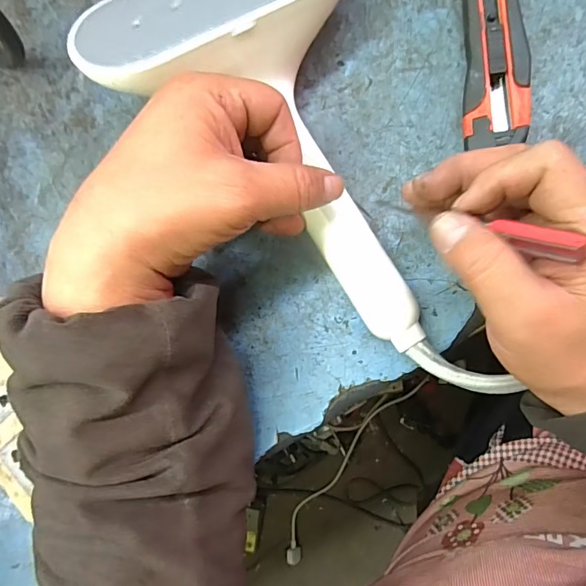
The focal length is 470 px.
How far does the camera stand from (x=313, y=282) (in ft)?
1.027

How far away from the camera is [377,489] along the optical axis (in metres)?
1.051

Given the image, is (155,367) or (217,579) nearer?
(155,367)

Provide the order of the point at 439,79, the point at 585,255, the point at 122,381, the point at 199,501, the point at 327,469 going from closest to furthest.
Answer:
the point at 585,255, the point at 122,381, the point at 199,501, the point at 439,79, the point at 327,469

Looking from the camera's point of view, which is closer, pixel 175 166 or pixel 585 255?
pixel 585 255

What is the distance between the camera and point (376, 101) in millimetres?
311

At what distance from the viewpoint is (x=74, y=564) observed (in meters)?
0.240

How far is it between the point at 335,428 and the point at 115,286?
0.913 meters

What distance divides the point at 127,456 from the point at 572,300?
21.9 cm

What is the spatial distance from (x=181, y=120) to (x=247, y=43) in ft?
0.258

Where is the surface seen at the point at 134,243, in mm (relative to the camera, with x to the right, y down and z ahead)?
(-67, -21, 214)

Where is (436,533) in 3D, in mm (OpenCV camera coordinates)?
(112, 187, 343)

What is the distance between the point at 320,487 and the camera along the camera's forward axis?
109.2 centimetres

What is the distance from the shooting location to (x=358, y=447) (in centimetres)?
107.7

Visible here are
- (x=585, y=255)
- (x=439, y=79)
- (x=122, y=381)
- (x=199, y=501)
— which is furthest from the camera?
(x=439, y=79)

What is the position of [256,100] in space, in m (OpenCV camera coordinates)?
(-0.016, -0.095, 0.242)

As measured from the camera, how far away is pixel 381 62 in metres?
0.311

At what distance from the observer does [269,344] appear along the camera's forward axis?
0.317 metres

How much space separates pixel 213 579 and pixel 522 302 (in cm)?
22.5

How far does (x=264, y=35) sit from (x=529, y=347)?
0.217m

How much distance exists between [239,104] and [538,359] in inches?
7.38

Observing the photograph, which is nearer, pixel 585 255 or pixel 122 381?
pixel 585 255

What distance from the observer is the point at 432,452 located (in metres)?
1.020
